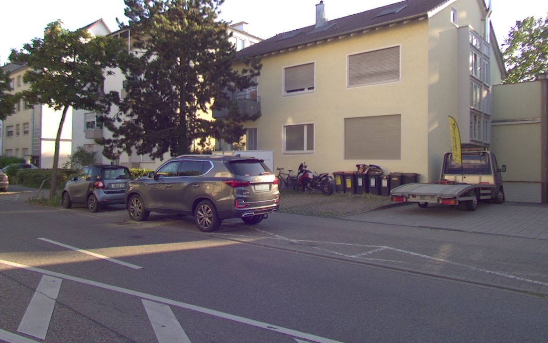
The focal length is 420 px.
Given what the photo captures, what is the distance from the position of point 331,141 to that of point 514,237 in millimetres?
12397

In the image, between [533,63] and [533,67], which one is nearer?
[533,63]

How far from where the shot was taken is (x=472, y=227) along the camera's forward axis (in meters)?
10.7

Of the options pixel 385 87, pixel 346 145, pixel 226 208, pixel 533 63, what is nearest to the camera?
pixel 226 208

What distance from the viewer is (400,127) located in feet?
61.6

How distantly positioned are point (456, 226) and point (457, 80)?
41.4ft

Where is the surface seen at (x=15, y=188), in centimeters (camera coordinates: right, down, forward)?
(-1670, 104, 2644)

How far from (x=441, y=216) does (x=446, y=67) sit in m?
9.74

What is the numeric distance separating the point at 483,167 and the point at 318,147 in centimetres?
767

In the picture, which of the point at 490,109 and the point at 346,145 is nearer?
the point at 346,145

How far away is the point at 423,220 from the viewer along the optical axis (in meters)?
12.0

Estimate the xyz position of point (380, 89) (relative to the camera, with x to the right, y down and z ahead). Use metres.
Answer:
(4.92, -3.66, 19.34)

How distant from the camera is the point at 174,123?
69.3 feet

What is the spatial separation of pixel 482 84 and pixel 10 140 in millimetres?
49671

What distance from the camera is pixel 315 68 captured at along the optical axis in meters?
21.6

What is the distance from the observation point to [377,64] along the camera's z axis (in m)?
19.6

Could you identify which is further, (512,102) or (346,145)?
(512,102)

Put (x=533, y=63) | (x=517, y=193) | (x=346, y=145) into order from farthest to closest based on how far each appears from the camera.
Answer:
(x=533, y=63) > (x=517, y=193) > (x=346, y=145)

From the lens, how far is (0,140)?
51.1 m

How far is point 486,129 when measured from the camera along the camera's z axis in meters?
23.7

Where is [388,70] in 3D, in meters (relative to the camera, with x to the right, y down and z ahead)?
(5.26, -4.51, 19.23)

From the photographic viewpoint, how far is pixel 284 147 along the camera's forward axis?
2310 centimetres

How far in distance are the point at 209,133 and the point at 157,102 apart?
3093 mm
